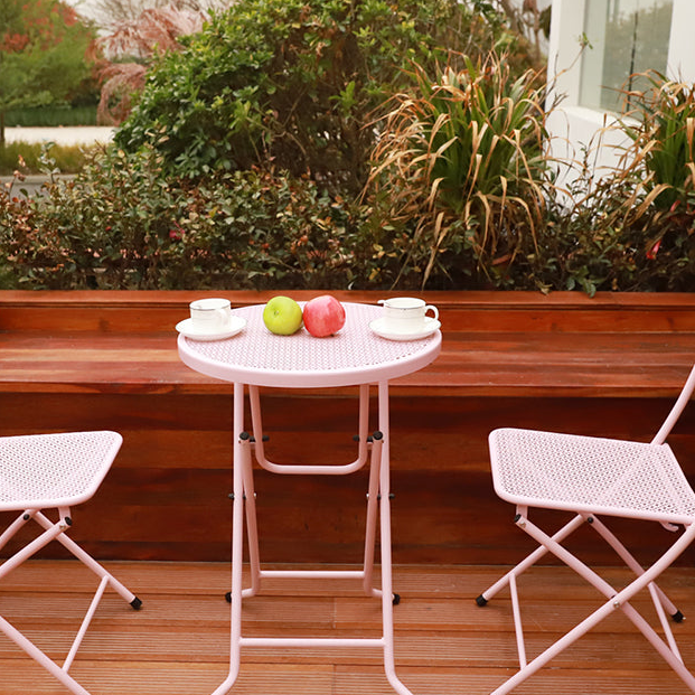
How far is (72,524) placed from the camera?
2818 millimetres

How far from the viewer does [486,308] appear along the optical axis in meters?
3.31

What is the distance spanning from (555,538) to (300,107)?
10.0ft

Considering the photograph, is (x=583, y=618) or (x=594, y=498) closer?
(x=594, y=498)

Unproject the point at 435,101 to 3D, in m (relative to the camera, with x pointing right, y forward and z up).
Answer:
(0.32, 3.50, 0.90)

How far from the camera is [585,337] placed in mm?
3233

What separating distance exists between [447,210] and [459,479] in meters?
1.09

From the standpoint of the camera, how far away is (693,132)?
342 cm

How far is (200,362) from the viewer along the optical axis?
80.0 inches

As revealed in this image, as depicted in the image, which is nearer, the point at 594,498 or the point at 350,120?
the point at 594,498

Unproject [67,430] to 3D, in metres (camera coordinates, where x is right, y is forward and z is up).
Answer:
(-0.82, 2.75, -0.24)

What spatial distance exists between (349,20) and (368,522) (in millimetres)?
2948

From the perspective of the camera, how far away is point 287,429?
274cm

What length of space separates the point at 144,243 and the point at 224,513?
1.24 metres

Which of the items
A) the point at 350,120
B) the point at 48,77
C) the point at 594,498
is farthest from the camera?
the point at 48,77

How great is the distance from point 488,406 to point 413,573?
53cm

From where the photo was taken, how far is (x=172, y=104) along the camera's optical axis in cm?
460

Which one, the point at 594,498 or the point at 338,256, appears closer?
the point at 594,498

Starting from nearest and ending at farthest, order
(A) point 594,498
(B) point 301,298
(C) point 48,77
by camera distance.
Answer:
(A) point 594,498
(B) point 301,298
(C) point 48,77

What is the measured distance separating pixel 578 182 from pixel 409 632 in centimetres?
199

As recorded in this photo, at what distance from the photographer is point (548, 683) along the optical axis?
7.56 ft

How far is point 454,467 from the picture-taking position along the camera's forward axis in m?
2.76

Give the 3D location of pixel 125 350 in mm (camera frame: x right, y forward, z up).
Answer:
(-712, 3029, -11)
